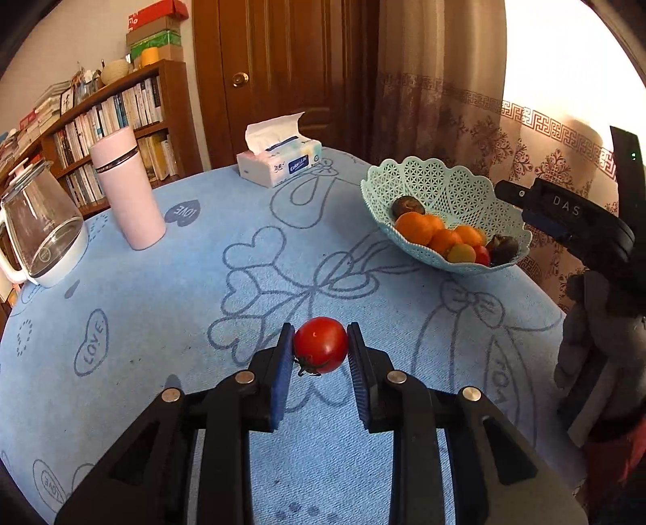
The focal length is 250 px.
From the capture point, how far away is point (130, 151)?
0.207m

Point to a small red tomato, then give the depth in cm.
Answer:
(321, 344), 11.0 cm

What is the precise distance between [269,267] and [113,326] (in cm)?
18.8

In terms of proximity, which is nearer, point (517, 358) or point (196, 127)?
point (517, 358)

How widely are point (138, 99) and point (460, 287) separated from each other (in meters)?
1.217

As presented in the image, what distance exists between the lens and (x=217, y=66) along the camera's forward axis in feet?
2.484

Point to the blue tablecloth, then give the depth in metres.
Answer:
(161, 291), 0.226 metres

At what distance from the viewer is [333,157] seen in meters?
0.462

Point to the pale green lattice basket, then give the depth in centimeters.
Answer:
(427, 182), 33.1 centimeters

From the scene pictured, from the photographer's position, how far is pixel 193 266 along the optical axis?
9.90 inches

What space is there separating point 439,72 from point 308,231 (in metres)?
0.739

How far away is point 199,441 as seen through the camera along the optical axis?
0.123 metres

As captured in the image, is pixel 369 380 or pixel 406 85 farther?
pixel 406 85

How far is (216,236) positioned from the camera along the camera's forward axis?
289mm

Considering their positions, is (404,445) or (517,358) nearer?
(404,445)

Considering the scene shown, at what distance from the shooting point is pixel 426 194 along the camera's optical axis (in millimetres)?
332

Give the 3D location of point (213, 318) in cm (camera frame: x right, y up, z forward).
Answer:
(-9.7, -4.7, 20.7)

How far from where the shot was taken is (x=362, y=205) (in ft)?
1.091

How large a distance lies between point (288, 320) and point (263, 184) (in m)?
0.262

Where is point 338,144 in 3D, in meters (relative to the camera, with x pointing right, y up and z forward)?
(0.086, 0.601, 1.119)
